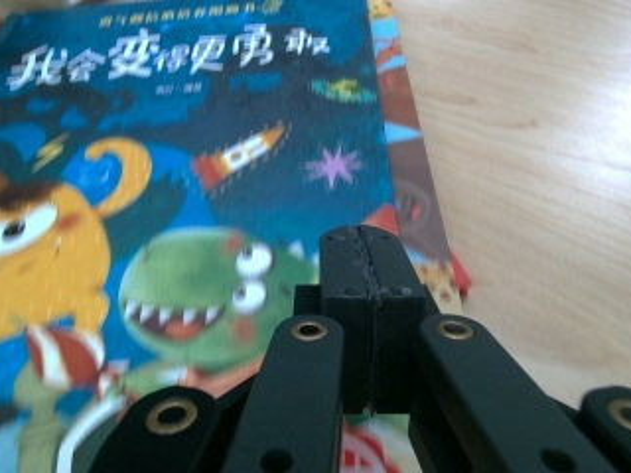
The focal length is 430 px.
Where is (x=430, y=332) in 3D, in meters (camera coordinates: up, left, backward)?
(-0.016, -0.019, -0.070)

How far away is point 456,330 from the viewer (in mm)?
72

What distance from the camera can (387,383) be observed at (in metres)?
0.076

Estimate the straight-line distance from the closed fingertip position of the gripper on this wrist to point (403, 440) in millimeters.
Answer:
47

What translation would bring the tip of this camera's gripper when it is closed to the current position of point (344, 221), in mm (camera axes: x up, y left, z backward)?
(12, 0, -43)

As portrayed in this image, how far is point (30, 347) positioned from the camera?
5.42 inches

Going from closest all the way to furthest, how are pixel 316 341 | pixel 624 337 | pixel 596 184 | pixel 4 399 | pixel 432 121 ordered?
1. pixel 316 341
2. pixel 4 399
3. pixel 624 337
4. pixel 596 184
5. pixel 432 121

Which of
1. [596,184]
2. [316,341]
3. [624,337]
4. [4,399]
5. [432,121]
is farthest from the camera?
[432,121]

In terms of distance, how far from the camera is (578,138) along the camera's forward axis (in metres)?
0.204

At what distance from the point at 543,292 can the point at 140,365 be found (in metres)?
0.145

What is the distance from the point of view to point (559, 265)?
0.553 ft

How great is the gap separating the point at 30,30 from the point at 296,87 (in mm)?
177

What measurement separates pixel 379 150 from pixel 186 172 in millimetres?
79

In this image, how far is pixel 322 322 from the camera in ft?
0.231

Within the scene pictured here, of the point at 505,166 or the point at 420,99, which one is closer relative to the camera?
the point at 505,166

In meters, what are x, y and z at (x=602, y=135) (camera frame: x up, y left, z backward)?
(0.049, -0.139, -0.204)

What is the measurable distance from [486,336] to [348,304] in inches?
0.91

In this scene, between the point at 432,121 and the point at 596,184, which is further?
the point at 432,121

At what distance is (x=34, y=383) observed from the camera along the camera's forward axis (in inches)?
5.16

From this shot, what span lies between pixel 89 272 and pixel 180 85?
103 mm

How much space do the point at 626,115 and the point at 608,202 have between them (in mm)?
60

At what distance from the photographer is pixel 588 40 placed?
0.804 ft

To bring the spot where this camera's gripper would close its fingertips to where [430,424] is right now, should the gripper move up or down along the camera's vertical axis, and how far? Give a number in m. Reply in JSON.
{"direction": "down", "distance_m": 0.024}

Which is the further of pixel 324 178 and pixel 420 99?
pixel 420 99

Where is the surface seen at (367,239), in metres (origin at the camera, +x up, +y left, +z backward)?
(-0.001, -0.012, -0.095)

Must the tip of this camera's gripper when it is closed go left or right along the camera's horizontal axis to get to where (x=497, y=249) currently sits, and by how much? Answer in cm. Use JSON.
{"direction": "right", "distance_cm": 6.5}

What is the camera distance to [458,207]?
188 mm
